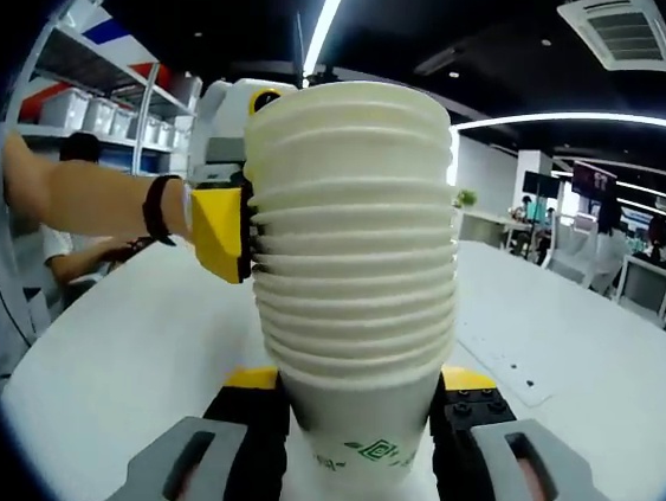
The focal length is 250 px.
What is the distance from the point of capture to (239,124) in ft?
0.494

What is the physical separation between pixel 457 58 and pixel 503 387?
3662 mm

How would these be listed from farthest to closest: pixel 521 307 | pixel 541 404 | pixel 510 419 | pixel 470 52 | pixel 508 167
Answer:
1. pixel 508 167
2. pixel 470 52
3. pixel 521 307
4. pixel 541 404
5. pixel 510 419

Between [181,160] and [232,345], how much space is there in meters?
4.079

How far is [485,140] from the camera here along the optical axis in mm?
4989

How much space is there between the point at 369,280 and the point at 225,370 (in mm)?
207

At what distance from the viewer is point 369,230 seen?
0.060 metres

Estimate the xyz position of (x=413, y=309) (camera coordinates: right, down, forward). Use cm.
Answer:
(2.1, 1.6, 6.3)

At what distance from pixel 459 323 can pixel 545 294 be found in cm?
33.6

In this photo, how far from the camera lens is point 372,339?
2.45 inches

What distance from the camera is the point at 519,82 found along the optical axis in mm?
2169

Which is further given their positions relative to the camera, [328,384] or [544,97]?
[544,97]

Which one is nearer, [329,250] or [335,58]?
[329,250]

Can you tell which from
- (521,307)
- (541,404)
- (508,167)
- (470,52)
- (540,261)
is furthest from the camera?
(508,167)

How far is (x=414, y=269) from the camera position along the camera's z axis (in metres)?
0.062

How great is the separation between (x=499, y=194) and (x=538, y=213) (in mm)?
3275

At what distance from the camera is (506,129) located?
13.350 feet

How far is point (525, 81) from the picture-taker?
206.3 cm

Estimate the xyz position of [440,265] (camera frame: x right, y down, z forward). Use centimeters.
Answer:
(3.0, 0.4, 6.5)

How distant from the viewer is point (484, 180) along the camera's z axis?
17.437 ft

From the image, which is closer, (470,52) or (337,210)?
(337,210)

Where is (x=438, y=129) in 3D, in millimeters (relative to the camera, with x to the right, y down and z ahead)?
(30, -36, 63)

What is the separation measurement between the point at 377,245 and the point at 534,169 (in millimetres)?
6663
